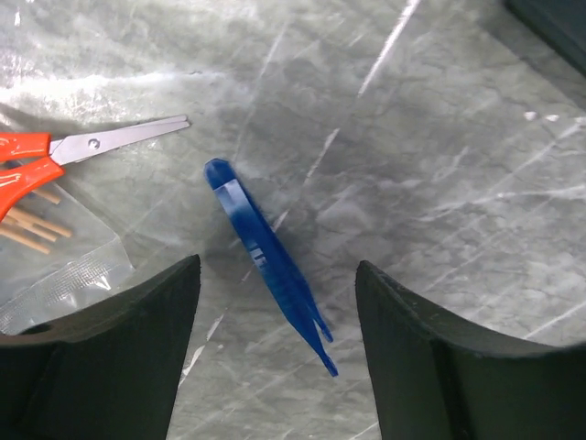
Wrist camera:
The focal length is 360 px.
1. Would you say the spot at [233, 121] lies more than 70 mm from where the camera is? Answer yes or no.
Yes.
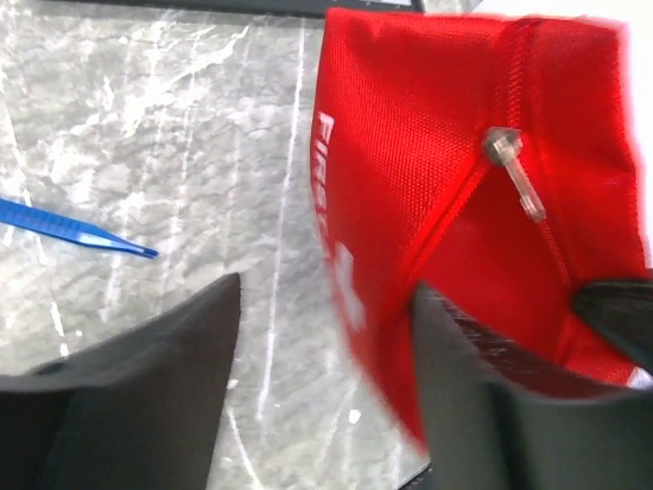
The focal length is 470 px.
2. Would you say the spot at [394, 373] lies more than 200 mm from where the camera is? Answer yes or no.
No.
